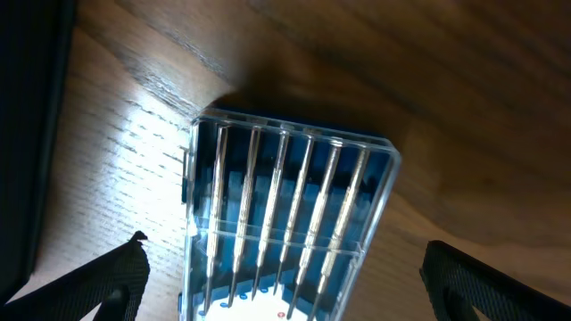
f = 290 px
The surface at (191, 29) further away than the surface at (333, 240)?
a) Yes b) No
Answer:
b
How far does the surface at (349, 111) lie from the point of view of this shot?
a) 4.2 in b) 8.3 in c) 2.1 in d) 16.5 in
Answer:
a
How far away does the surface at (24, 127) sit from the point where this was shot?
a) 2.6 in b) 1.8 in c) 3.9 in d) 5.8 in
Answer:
c
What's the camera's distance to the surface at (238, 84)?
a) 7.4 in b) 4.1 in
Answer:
b
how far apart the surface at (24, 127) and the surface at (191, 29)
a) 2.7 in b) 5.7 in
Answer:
a
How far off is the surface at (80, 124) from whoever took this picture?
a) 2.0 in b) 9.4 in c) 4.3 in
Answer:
c
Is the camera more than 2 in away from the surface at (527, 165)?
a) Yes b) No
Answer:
a
